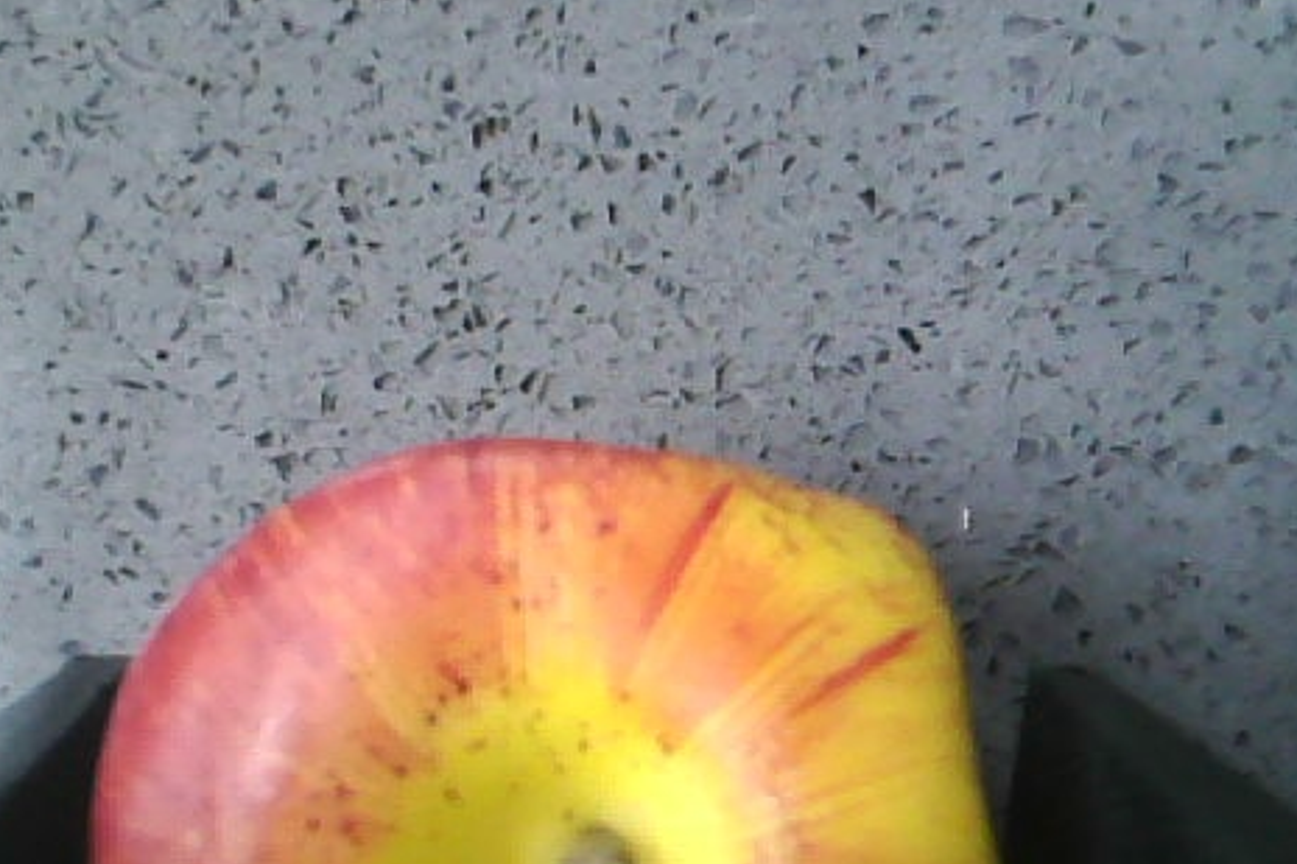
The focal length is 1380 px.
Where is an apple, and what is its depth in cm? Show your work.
Location: (543, 781)
Edges: (99, 785), (979, 785)
Apparent size = 979 - 99 = 880 px
True size ≈ 5.9 cm
Depth = focal length · true size / apparent size = 1380 · 5.9 / 880 = 9.3 cm
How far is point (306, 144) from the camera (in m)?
0.163
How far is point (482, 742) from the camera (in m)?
0.090
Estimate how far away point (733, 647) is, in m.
0.090
